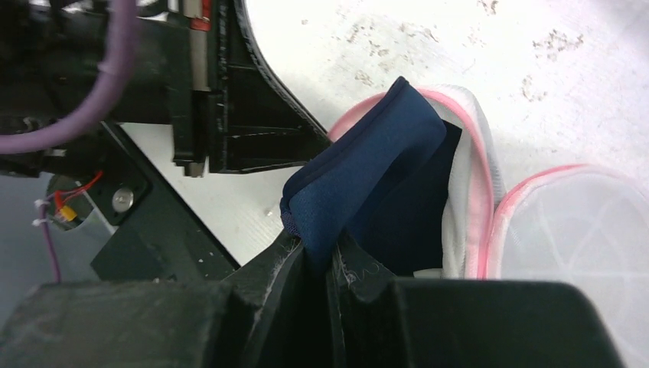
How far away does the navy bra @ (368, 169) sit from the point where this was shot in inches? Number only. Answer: 4.7
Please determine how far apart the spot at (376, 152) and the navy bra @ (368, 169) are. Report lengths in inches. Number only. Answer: 0.3
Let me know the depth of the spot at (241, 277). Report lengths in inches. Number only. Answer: 3.2
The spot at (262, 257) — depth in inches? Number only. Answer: 3.8
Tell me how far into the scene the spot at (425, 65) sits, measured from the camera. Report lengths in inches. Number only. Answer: 12.6
